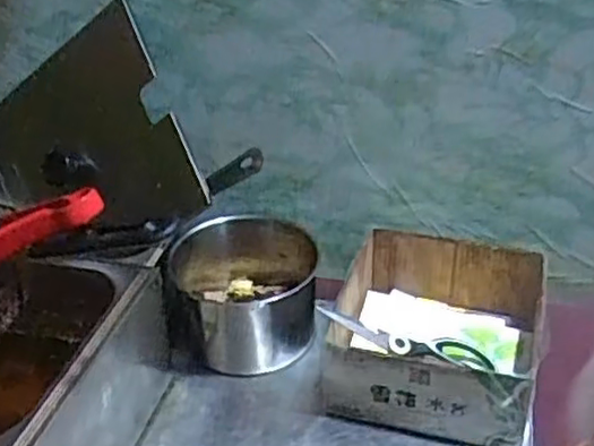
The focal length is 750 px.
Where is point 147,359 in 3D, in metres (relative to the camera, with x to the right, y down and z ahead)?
(-0.169, 0.155, 0.853)

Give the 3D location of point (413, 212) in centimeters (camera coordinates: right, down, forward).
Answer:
(13.9, -1.3, 89.2)

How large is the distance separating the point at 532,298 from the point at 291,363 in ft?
0.960

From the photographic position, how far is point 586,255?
2.730 ft

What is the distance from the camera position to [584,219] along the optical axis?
2.691 feet

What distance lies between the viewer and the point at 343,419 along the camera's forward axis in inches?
31.05

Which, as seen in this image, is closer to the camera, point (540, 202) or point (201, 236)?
point (540, 202)

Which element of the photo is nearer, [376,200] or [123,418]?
[123,418]

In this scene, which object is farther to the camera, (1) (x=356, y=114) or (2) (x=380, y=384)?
(1) (x=356, y=114)

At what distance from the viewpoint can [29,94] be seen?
860mm

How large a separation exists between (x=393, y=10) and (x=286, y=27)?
0.392 feet

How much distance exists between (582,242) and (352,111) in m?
0.295

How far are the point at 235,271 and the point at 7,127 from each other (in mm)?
333

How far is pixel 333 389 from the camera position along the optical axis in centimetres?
76.9

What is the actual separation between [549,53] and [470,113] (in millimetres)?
106

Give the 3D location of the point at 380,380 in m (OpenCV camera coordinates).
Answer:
(0.082, 0.155, 0.737)

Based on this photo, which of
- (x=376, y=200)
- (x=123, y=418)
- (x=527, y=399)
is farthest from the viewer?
(x=376, y=200)

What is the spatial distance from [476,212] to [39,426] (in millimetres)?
517

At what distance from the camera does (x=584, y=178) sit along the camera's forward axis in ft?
2.627

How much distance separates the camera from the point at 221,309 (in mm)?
827

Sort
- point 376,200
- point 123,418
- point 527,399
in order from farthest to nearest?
point 376,200
point 123,418
point 527,399

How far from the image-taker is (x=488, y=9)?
2.421ft

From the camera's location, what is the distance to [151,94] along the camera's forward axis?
2.839ft
